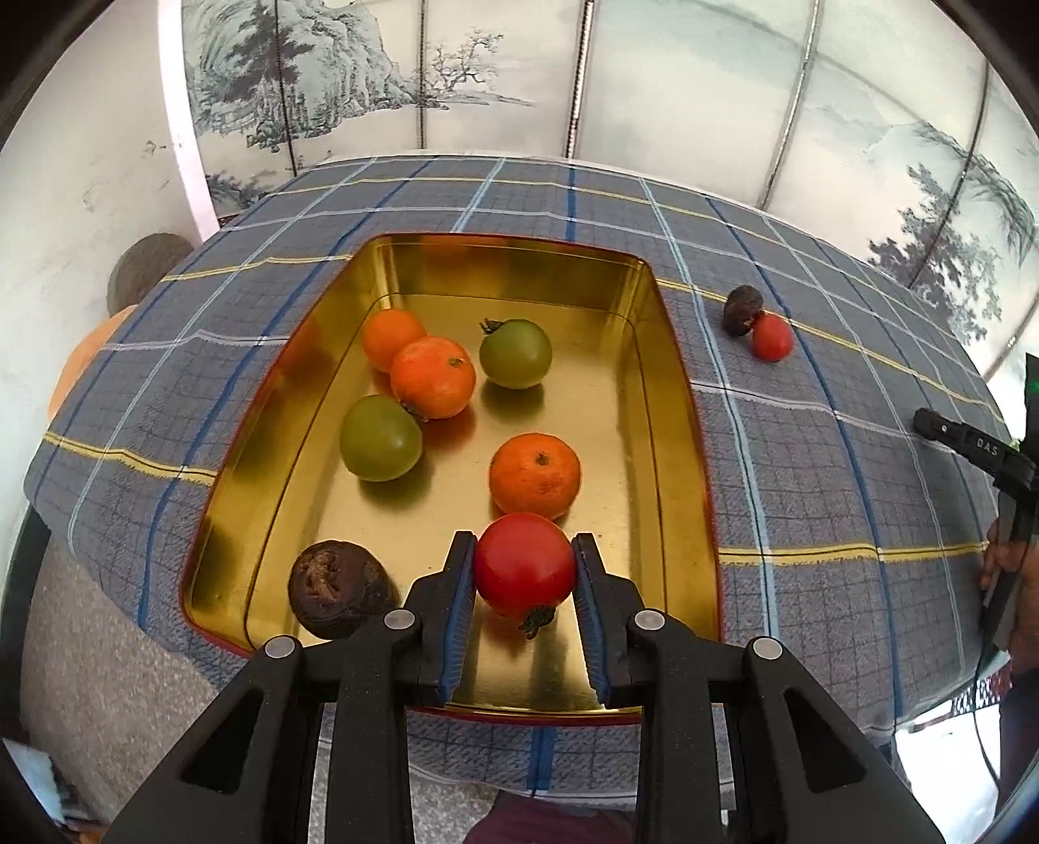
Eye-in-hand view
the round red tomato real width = 0.028 metres.
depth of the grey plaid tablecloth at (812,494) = 0.185 metres.
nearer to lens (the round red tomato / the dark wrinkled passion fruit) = The round red tomato.
